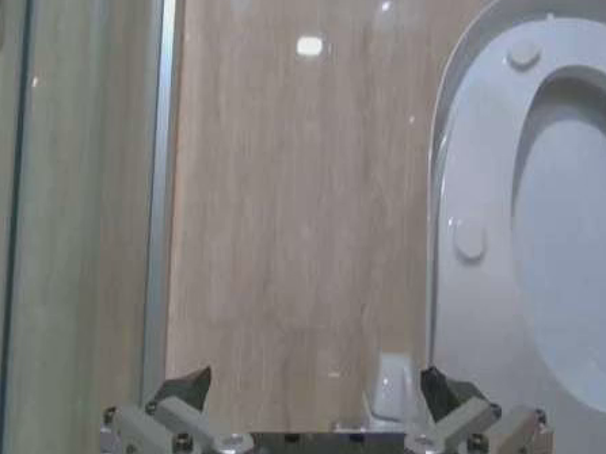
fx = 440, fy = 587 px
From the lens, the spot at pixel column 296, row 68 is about 869 millimetres away.
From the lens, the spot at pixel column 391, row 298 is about 823 millimetres away.
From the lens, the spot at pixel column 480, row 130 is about 514 millimetres away.
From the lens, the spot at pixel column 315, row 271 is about 834 millimetres away.
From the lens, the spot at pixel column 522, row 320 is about 453 millimetres away.
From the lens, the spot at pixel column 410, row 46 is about 854 millimetres away.
